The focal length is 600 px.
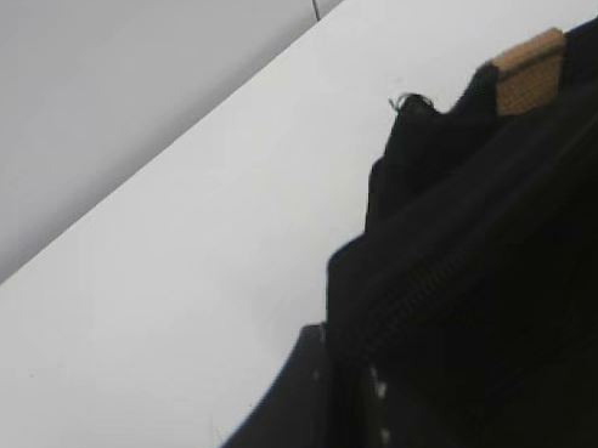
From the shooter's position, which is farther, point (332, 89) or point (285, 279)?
point (332, 89)

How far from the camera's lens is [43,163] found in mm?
416

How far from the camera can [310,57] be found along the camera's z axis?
0.53 metres

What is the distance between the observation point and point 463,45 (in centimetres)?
49.3

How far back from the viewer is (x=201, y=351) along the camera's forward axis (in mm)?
363

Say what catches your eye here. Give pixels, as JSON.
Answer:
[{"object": "fabric", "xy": [525, 305]}]

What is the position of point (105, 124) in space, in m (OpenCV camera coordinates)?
(-0.139, -0.072, 0.437)

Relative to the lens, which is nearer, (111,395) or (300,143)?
(111,395)

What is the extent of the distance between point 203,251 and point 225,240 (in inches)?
0.64

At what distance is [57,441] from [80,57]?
23.6cm

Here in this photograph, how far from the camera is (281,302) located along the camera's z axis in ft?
1.22

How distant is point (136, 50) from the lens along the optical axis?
42.7cm

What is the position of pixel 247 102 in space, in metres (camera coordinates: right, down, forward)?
(-0.043, -0.102, 0.502)

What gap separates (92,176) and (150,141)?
0.169 ft

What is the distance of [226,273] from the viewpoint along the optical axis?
1.295 ft

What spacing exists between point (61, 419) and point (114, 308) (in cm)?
7.2

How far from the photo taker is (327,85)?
0.50m
